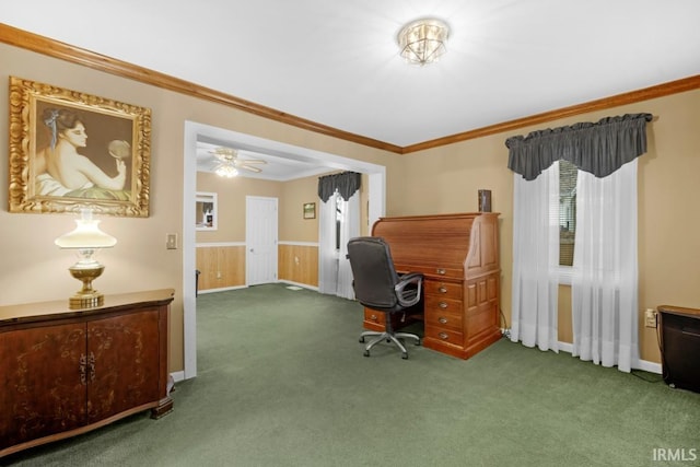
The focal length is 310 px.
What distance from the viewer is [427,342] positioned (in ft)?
10.8

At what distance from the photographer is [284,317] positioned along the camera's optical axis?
4391 mm

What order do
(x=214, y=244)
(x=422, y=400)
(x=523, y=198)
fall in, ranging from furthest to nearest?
(x=214, y=244), (x=523, y=198), (x=422, y=400)

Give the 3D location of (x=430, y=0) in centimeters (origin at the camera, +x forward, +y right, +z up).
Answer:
(166, 43, 124)

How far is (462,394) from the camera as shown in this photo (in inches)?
92.5

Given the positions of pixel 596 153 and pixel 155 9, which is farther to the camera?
pixel 596 153

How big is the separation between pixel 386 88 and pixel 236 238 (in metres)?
5.02

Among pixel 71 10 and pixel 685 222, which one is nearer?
pixel 71 10

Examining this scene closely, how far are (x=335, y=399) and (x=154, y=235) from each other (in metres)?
1.86

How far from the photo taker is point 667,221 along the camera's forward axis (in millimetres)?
2652

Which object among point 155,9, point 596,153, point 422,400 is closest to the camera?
point 155,9

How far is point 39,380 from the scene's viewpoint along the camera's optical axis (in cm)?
168

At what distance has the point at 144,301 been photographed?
202 centimetres

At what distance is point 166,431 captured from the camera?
6.26ft

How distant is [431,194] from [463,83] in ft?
6.17

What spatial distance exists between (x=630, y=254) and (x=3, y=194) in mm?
4688

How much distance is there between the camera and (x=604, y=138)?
9.32 feet

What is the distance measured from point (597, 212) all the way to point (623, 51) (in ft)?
4.55

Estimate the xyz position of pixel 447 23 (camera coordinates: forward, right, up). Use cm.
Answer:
(184, 58, 124)

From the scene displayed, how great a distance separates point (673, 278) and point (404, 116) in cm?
280

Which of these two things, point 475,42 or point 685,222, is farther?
point 685,222

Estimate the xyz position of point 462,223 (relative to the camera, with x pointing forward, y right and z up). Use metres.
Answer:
(3.26, 1.17, 0.10)

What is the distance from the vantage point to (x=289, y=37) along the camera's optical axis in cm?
198
